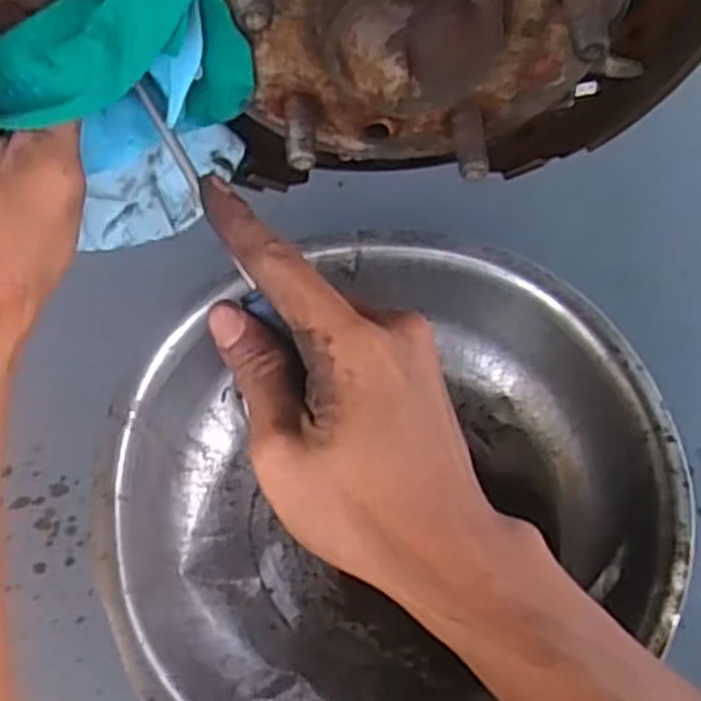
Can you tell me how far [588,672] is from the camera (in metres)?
0.268

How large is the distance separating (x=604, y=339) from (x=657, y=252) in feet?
0.839

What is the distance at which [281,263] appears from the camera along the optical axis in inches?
11.50

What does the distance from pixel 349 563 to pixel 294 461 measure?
0.041m

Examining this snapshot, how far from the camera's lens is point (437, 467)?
0.284m

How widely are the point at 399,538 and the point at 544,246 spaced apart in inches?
31.19

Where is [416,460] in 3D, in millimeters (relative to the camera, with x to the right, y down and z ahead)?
(23, 37, 280)

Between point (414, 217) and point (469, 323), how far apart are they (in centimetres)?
22.0

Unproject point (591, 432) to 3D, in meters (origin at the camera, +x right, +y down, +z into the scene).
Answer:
(0.234, 0.080, 0.794)

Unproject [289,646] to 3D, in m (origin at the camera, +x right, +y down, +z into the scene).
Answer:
(-0.058, 0.284, 0.784)

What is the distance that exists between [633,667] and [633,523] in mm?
484

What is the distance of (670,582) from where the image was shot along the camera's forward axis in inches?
26.25

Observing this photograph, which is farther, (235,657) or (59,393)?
(59,393)

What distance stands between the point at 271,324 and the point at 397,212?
73.5 centimetres

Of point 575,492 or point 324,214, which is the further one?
point 324,214

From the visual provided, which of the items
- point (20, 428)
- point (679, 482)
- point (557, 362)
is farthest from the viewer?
point (20, 428)

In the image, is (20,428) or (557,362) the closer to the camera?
(557,362)

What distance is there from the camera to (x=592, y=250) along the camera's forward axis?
3.242 ft

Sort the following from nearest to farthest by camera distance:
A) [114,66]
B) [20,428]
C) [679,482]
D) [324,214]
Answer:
1. [114,66]
2. [679,482]
3. [20,428]
4. [324,214]

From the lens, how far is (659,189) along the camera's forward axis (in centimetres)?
97.2

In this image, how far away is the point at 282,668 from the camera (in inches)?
30.41

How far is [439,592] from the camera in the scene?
0.909ft

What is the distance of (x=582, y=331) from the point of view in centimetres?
75.9
